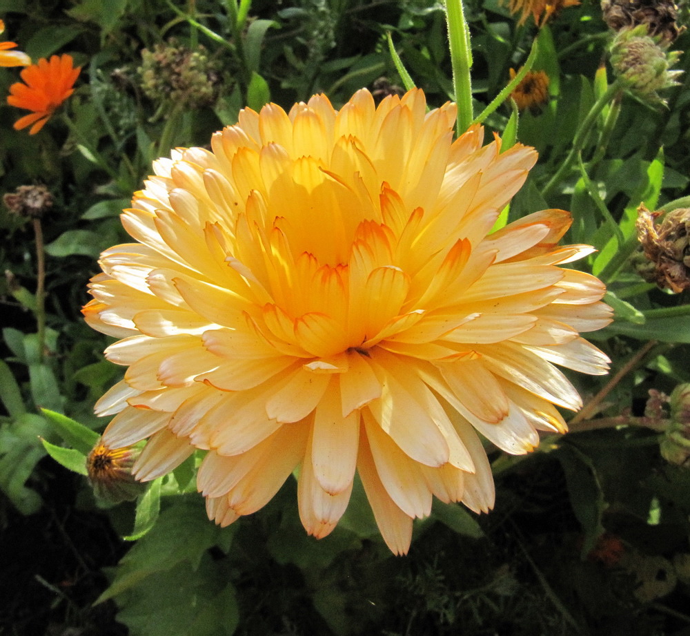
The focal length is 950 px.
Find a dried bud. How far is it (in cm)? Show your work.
Position in the image: (179, 75)
Opposite edges: (141, 63), (217, 88)
Size in the image = sqrt((217 - 141)^2 + (88 - 63)^2) = 80 px
Real size: about 1.9 cm
Depth = focal length * real size / size in the image = 950 * 1.9 / 80 = 22.6 cm
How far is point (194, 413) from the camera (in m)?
0.161
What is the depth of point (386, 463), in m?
0.161
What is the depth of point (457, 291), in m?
0.164
